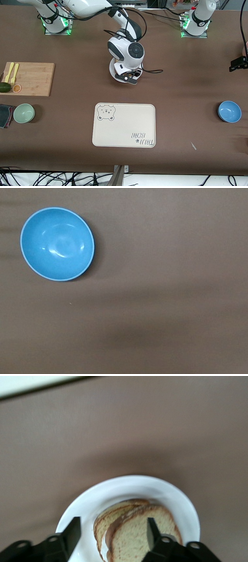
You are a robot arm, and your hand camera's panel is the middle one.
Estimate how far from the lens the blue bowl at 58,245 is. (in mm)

Its depth is about 505 mm.

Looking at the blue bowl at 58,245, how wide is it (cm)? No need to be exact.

Close to 13 cm.

